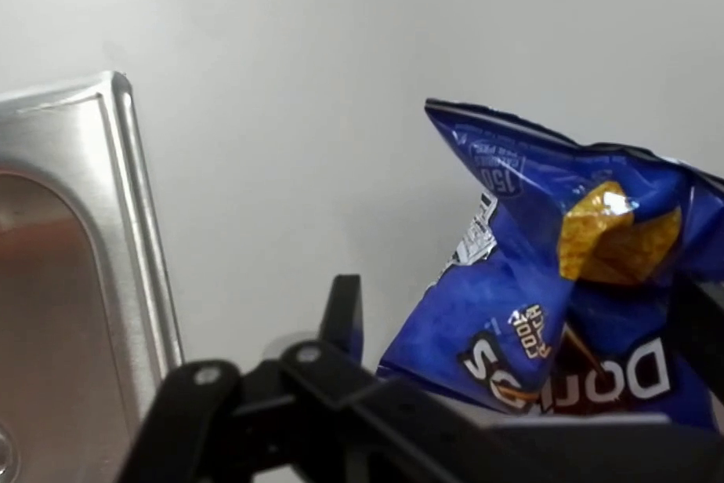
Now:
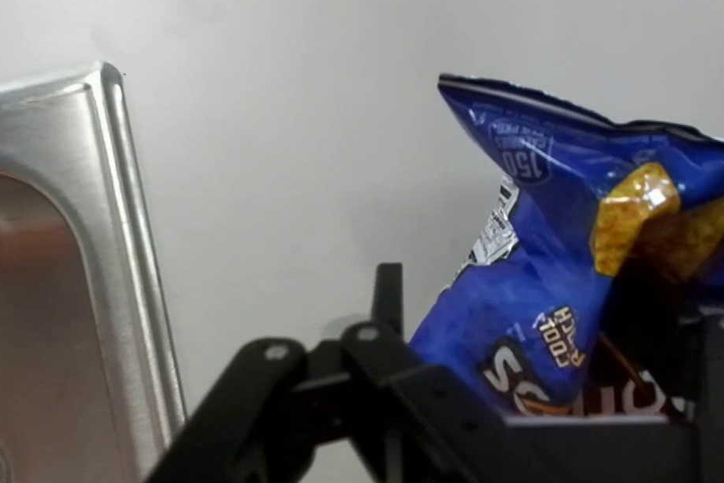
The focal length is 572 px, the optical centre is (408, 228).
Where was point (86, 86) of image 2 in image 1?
[98, 94]
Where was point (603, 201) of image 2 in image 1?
[567, 215]
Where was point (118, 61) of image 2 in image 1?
[128, 71]
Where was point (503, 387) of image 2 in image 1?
[481, 375]
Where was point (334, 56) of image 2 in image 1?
[331, 69]
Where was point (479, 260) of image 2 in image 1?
[462, 260]
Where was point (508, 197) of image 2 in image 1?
[488, 205]
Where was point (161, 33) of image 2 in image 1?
[168, 45]
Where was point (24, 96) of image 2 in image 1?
[38, 102]
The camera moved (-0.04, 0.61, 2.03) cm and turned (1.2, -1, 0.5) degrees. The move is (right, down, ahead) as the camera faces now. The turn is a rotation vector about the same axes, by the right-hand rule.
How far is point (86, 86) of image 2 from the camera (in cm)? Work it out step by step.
Same point in image 1: (98, 94)
Lens distortion: small
With the camera's turn undone = (98, 94) rotated by (-1.2, 1, -0.5) degrees = (111, 110)
Parallax in x = 111 - 86 = 25 px
Pixels from centre = 111 - 408 = -297 px
Depth = (focal length · move right - pixels from centre · move ahead) / parallax = (572 · (-0.04) - (-297) · 2.03) / 25 = (-22.88 - (-602.91)) / 25 = 580.03 / 25 = 23.2 cm
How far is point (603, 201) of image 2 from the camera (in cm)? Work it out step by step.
Same point in image 1: (567, 215)
Lens distortion: small
With the camera's turn undone = (567, 215) rotated by (-1.2, 1, -0.5) degrees = (578, 226)
Parallax in x = 578 - 603 = -25 px
Pixels from centre = 578 - 408 = 170 px
Depth = (focal length · move right - pixels from centre · move ahead) / parallax = (572 · (-0.04) - 170 · 2.03) / (-25) = (-22.88 - 345.1) / (-25) = -367.98 / (-25) = 14.7 cm
